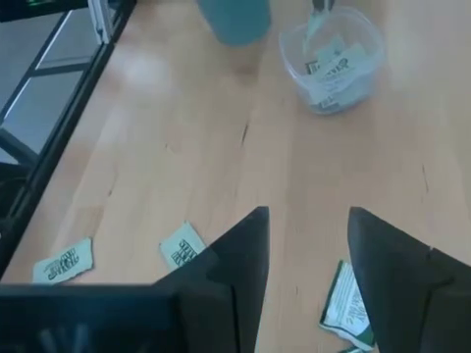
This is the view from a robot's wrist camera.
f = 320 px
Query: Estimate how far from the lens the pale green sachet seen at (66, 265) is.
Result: Close to 29.6 cm.
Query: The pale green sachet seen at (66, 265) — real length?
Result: I'd guess 6.1 cm.
